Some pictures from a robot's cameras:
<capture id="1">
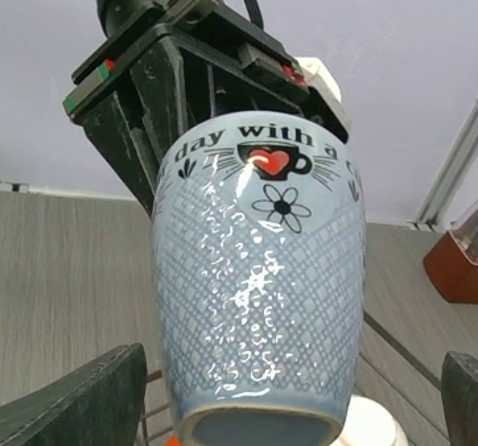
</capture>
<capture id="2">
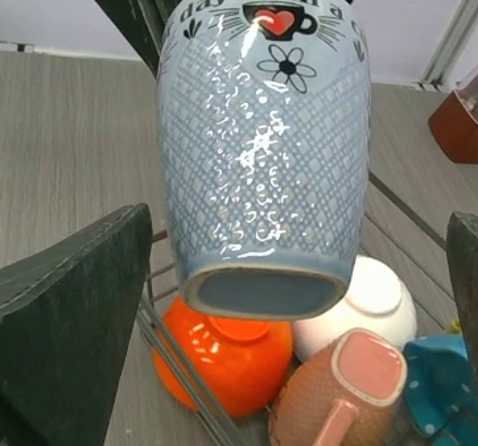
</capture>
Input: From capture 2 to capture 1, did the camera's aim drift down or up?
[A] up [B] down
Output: A
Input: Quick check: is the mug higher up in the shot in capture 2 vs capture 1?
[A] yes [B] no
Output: A
